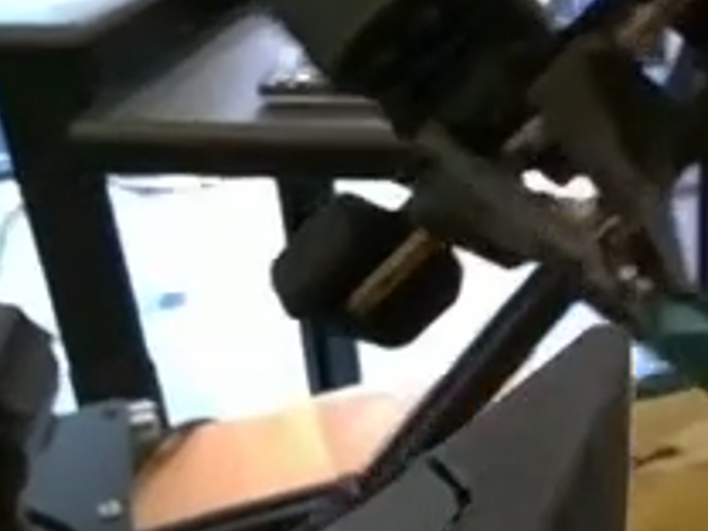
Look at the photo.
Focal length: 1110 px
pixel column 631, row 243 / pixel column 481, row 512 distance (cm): 24.7
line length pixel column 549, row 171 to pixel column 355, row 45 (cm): 7.2
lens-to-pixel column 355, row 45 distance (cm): 31.6
